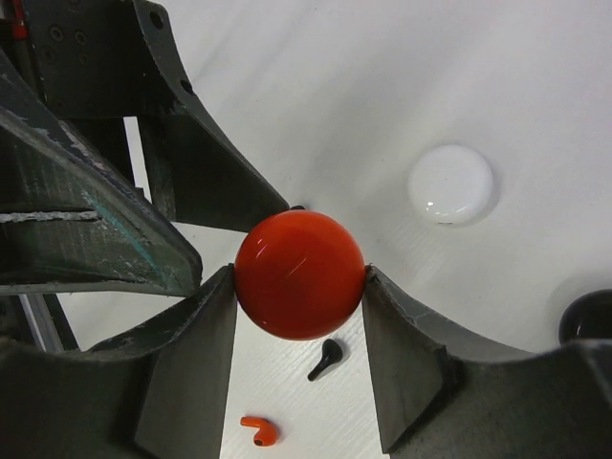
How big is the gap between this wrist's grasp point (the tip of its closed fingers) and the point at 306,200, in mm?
143

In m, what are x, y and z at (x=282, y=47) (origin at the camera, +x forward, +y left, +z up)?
(0.330, 0.021, 0.163)

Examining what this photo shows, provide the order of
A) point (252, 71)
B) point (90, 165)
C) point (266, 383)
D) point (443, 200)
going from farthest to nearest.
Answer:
point (252, 71) > point (266, 383) > point (443, 200) > point (90, 165)

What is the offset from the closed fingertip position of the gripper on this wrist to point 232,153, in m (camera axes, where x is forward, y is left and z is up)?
(0.005, 0.028, 0.049)

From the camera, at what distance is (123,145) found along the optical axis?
0.575 feet

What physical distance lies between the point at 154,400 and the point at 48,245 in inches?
3.08

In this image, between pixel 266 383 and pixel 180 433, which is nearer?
pixel 180 433

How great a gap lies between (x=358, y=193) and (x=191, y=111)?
0.142m

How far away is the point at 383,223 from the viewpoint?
0.255 metres

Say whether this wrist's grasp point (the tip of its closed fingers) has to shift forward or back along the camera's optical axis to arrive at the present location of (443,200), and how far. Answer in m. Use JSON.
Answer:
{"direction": "forward", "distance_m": 0.071}

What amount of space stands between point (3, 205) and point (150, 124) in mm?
66

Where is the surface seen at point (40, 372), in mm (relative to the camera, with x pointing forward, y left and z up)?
(41, 30, -16)

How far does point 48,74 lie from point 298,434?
245 mm

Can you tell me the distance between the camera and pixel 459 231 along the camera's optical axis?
23.1cm

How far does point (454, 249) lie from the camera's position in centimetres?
23.1

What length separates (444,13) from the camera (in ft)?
0.870

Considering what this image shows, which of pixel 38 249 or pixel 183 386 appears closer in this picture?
pixel 183 386

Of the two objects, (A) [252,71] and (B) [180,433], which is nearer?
(B) [180,433]

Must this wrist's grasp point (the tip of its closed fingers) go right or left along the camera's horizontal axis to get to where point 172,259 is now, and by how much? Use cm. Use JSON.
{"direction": "left", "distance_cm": 3.5}

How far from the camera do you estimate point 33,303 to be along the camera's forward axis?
16.52 inches

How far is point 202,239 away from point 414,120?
0.198 m

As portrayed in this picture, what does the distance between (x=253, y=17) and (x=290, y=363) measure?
0.314 meters

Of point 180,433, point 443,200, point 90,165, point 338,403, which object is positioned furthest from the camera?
point 338,403

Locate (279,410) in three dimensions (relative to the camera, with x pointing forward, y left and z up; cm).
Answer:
(26.1, 1.8, -12.7)

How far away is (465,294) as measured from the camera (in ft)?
0.730

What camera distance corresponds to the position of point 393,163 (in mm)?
260

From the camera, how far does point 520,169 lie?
0.222 metres
